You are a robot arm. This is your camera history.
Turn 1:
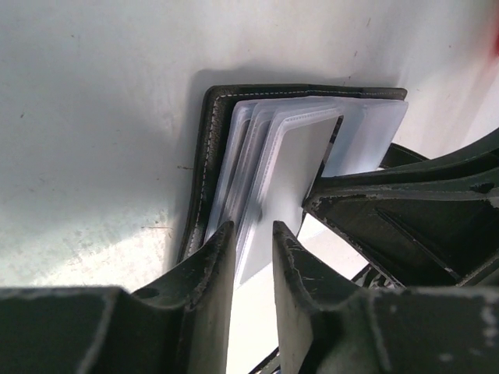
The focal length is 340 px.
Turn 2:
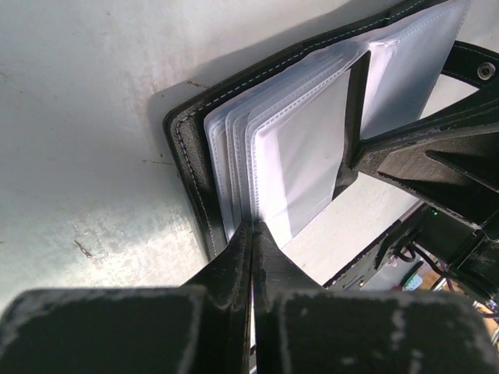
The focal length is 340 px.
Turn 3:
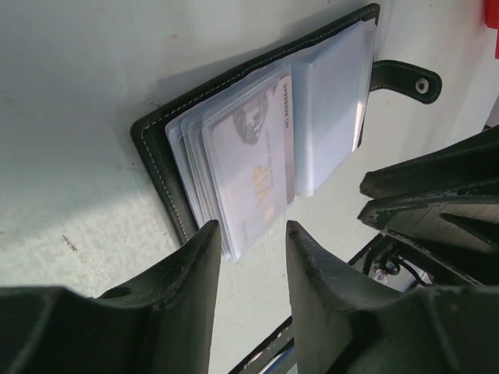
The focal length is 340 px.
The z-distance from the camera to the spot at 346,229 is 34 cm.
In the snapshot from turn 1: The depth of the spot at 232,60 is 12 cm.
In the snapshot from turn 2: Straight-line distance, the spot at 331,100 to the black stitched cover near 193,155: 6 cm.
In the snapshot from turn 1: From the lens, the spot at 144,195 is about 13 cm away.
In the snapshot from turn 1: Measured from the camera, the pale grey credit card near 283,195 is 16 cm away.
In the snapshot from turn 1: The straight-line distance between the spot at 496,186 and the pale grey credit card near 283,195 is 9 cm.
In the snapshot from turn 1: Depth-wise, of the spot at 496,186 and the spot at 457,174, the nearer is the spot at 496,186.
